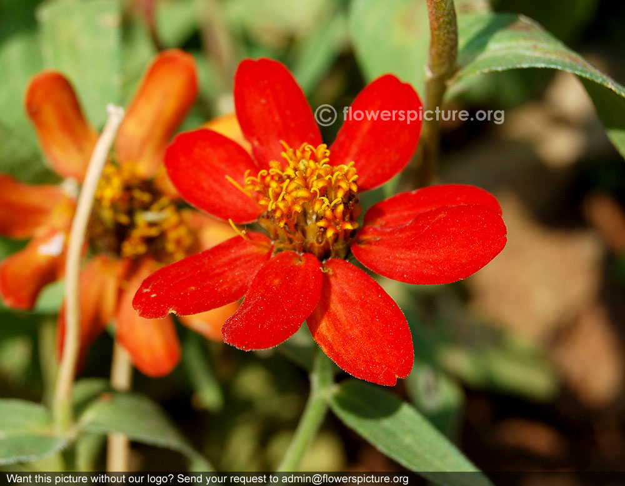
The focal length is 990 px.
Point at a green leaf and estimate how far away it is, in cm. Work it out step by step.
Pixel: (402, 433)
Edge pixels: (336, 388), (484, 485)
Size in the image = sqrt((484 - 336)^2 + (485 - 388)^2) = 177 px
Real size: about 1.9 cm
Depth = focal length * real size / size in the image = 990 * 1.9 / 177 = 10.6 cm
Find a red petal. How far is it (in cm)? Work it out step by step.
Pixel: (434, 245)
Edge pixels: (356, 257), (505, 233)
Size in the image = sqrt((505 - 356)^2 + (257 - 233)^2) = 151 px
Real size: about 1.5 cm
Depth = focal length * real size / size in the image = 990 * 1.5 / 151 = 9.8 cm
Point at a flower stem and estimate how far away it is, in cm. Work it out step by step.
Pixel: (75, 270)
Edge pixels: (57, 430), (110, 105)
Size in the image = sqrt((110 - 57)^2 + (430 - 105)^2) = 329 px
Real size: about 3.6 cm
Depth = focal length * real size / size in the image = 990 * 3.6 / 329 = 10.8 cm
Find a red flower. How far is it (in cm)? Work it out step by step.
Pixel: (318, 227)
Edge pixels: (173, 182), (480, 267)
Size in the image = sqrt((480 - 173)^2 + (267 - 182)^2) = 319 px
Real size: about 3.4 cm
Depth = focal length * real size / size in the image = 990 * 3.4 / 319 = 10.6 cm
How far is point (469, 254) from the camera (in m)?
0.10
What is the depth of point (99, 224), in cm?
12.2
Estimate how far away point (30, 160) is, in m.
0.14
